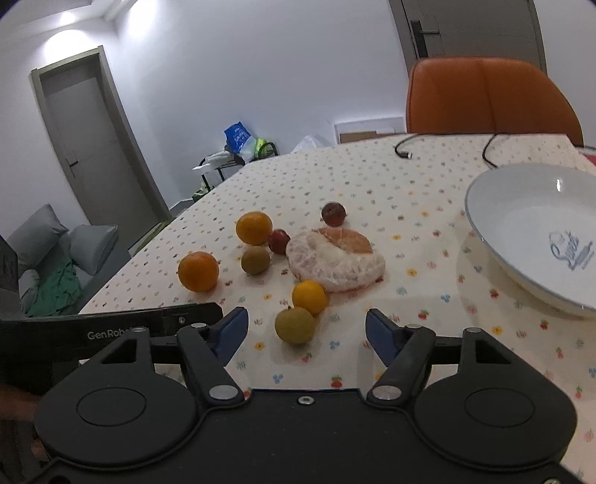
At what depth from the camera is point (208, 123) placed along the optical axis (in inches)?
78.66

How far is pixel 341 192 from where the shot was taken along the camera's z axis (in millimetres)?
353

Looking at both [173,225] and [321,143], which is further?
[321,143]

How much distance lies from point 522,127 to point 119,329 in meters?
0.77

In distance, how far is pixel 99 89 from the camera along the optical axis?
180.8 cm

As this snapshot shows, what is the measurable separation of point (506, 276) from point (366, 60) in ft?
5.34

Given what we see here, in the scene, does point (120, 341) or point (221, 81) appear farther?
point (221, 81)

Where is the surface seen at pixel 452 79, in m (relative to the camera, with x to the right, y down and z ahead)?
(0.327, -0.374, 0.477)

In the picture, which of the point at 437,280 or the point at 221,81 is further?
the point at 221,81

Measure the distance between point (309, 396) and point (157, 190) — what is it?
294.5 cm

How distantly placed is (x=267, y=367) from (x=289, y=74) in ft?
5.98

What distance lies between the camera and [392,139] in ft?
1.58

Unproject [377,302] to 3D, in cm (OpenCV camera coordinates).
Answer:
(5.1, 4.0, 19.1)

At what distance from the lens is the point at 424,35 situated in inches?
43.37

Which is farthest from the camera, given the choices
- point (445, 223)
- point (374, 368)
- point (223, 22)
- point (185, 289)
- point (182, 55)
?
point (182, 55)

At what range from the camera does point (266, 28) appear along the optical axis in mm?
1378

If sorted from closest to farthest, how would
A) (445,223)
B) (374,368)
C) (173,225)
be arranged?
(374,368), (445,223), (173,225)

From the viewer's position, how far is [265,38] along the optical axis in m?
1.43

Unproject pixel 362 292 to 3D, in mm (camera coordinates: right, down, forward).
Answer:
(42, 34, 203)

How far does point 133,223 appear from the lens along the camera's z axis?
7.823 ft

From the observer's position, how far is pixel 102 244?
1.27 metres

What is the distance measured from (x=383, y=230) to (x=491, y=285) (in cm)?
11.8

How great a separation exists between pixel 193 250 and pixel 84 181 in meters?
2.43
